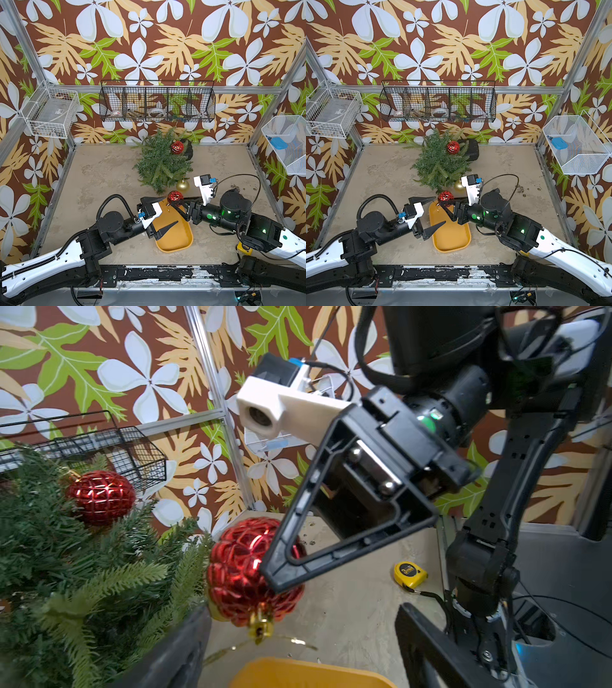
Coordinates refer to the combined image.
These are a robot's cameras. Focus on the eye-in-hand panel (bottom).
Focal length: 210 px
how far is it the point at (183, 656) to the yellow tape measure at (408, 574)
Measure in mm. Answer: It comes to 481 millimetres.
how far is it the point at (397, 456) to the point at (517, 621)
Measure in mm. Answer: It comes to 458 millimetres.
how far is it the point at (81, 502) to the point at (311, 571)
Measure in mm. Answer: It comes to 238 millimetres.
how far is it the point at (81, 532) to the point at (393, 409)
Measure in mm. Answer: It comes to 276 millimetres.
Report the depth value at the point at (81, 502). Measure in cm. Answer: 20.1 centimetres.
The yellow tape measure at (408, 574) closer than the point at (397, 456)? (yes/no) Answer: no
